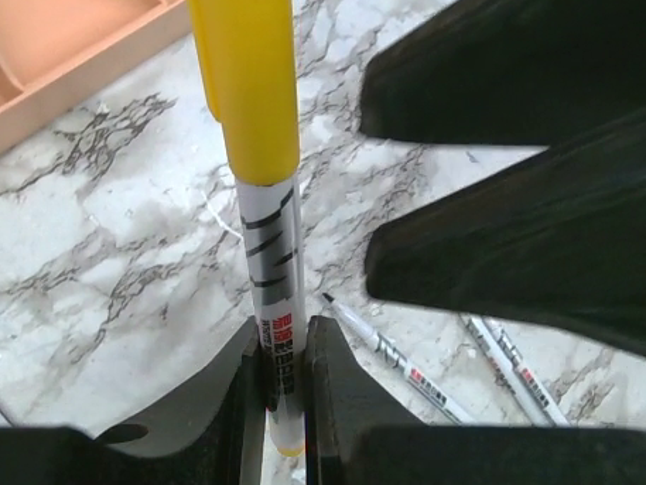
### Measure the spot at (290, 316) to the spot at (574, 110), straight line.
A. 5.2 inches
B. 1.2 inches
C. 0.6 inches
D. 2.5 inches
D. 2.5 inches

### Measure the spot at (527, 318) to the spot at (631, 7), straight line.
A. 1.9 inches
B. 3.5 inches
A. 1.9 inches

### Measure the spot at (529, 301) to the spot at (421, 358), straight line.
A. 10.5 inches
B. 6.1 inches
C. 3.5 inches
A. 10.5 inches

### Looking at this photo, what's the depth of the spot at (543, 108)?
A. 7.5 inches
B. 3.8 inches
B. 3.8 inches

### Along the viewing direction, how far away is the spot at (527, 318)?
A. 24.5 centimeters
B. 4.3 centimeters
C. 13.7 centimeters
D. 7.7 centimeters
D. 7.7 centimeters

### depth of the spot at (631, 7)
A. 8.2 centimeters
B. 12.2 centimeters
A. 8.2 centimeters

